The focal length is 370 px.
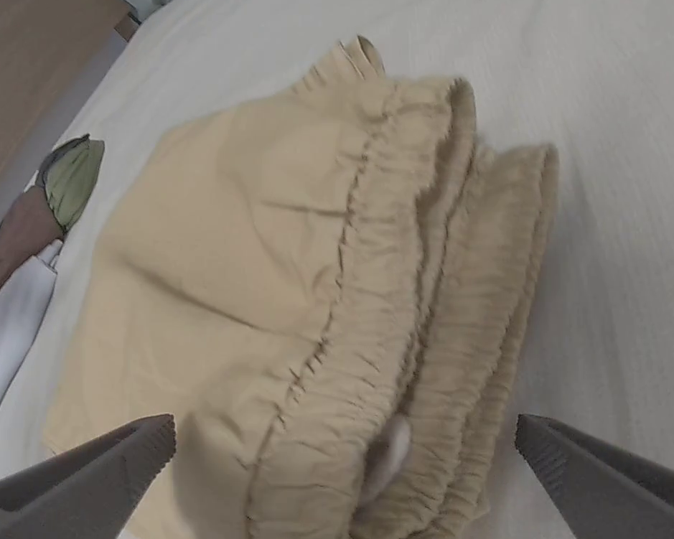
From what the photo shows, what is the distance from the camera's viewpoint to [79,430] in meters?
0.158

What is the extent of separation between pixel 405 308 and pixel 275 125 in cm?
11.4

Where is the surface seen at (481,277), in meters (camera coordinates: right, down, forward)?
(0.043, 0.003, 0.107)

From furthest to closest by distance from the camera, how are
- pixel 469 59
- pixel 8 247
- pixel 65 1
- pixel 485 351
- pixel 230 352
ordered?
1. pixel 65 1
2. pixel 8 247
3. pixel 469 59
4. pixel 230 352
5. pixel 485 351

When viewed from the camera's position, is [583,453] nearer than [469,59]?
Yes

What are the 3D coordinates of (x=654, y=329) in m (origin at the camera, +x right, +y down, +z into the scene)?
(0.091, 0.019, 0.087)

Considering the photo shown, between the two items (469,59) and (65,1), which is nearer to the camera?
(469,59)

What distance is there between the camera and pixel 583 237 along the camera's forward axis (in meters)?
0.109

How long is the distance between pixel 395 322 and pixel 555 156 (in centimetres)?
7.7

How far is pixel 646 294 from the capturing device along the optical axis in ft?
0.300

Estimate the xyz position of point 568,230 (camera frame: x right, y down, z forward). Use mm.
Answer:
(78, -12, 112)

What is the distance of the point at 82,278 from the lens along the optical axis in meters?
0.333

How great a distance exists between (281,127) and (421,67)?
0.286 ft

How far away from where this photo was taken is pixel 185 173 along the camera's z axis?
0.675ft

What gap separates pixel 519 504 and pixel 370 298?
0.074 metres

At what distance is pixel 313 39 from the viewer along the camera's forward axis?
27.9 centimetres

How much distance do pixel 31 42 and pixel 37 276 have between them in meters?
0.962

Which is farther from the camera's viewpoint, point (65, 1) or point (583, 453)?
point (65, 1)

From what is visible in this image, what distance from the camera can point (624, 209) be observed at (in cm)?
10.3

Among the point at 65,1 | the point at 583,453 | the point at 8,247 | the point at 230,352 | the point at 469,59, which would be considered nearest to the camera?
the point at 583,453

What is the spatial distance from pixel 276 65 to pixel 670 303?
31.4 cm

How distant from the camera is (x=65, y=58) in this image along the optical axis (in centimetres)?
88.9

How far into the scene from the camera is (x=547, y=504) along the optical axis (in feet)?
0.284
